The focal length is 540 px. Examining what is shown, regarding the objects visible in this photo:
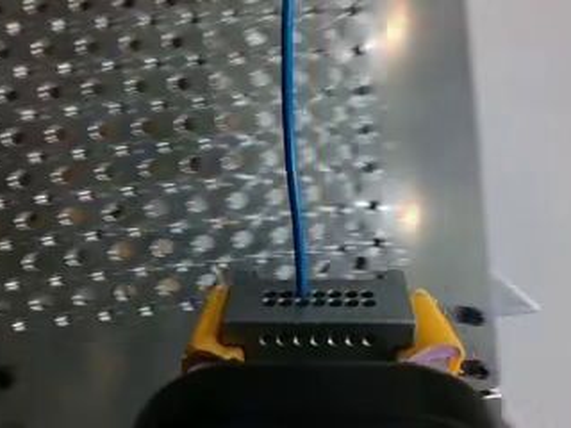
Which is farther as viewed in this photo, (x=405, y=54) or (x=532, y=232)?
(x=532, y=232)

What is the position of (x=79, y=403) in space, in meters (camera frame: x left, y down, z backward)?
(0.102, 0.094, -0.270)

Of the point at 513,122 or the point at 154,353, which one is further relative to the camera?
the point at 513,122

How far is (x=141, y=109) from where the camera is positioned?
267 mm

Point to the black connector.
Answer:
(318, 312)

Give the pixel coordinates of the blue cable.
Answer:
(289,134)

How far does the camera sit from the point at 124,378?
27.2 cm

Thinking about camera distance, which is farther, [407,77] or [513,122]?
[513,122]

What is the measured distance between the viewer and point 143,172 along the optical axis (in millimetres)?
269

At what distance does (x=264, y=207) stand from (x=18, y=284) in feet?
0.406

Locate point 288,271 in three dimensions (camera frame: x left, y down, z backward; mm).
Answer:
(-1, 30, -278)

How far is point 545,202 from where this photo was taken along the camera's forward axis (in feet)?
1.017

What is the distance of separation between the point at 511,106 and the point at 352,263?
0.130 meters

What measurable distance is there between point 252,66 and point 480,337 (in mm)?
188

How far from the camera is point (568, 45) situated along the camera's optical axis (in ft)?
0.997

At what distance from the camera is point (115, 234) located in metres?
0.269

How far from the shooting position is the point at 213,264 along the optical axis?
10.78 inches

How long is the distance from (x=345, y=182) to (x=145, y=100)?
4.21 inches

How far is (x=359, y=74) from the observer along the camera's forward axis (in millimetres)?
277
